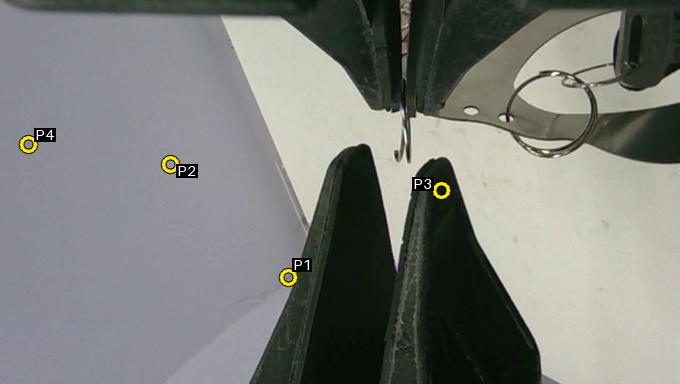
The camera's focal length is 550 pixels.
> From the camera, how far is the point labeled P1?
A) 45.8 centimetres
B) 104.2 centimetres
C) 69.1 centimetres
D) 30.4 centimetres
B
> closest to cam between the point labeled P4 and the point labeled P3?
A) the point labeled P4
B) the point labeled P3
B
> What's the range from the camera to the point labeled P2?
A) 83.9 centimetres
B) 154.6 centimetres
A
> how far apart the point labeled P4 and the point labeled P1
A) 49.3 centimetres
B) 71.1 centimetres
A
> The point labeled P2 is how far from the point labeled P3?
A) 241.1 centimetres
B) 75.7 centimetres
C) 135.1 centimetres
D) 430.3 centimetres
B
